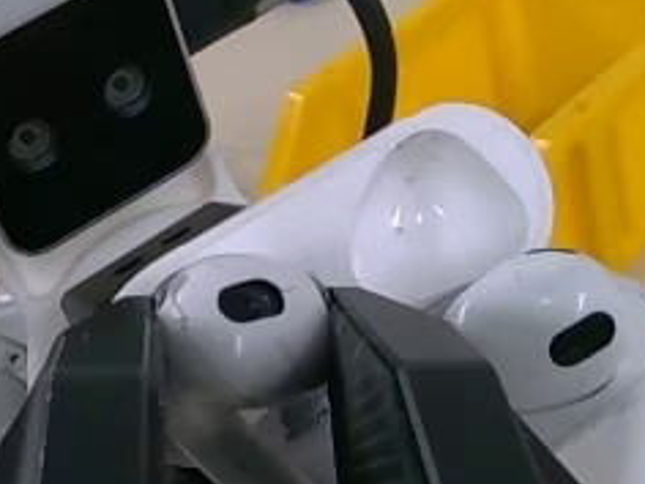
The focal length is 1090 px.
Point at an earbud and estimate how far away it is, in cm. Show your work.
Location: (545, 315)
Opposite edges: (507, 262), (600, 390)
Size in pixels = √((600 - 507)² + (390 - 262)²) = 158 px
Actual size ≈ 1.6 cm
Distance from the camera = focal length × actual size / size in pixels = 1090 × 1.6 / 158 = 11.0 cm
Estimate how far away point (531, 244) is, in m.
0.122
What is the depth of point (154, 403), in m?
0.075
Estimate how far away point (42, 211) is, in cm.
18.4
